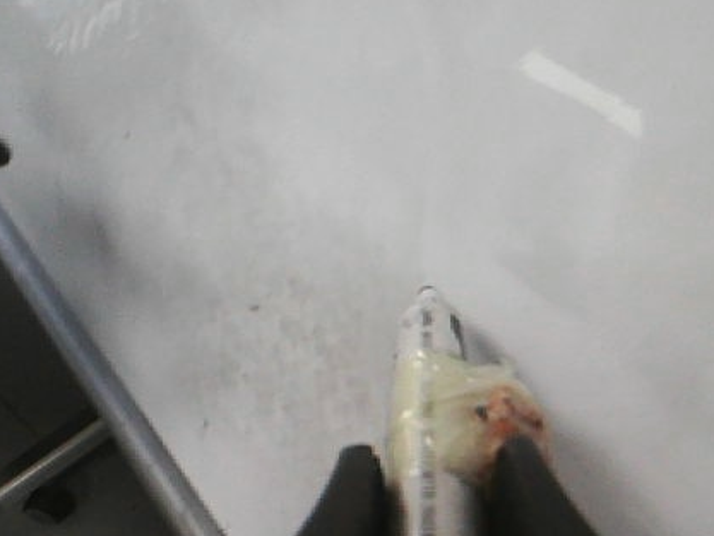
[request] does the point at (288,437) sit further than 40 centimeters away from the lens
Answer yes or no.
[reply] no
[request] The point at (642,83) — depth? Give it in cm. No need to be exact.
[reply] 20
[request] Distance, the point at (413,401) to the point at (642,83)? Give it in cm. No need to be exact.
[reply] 12
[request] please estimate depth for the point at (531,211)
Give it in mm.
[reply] 227
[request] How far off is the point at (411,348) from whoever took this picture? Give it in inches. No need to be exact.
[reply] 6
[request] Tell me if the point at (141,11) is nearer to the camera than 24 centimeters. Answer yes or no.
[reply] no
